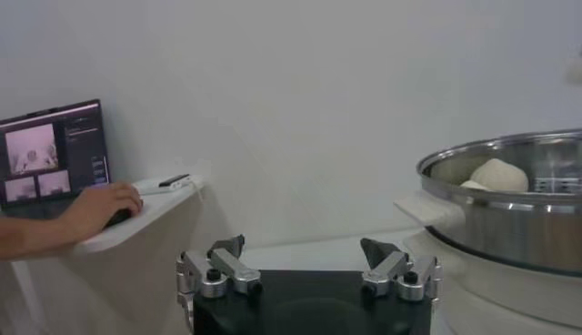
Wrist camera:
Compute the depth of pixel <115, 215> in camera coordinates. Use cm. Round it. The range from the camera to pixel <115, 215> is 49 centimeters.
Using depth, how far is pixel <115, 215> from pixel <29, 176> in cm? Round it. The segment joining pixel <115, 215> and pixel <29, 176> has a length of 48 centimeters.
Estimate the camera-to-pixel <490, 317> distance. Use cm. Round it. Seen from the camera, pixel <490, 317> lies at a depth of 33 centimeters.
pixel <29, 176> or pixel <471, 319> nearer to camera Looking at pixel <29, 176> and pixel <471, 319>, the camera sits closer to pixel <471, 319>.
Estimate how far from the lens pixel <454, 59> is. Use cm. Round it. The estimated depth of pixel <454, 59> from the camera is 63 centimeters.
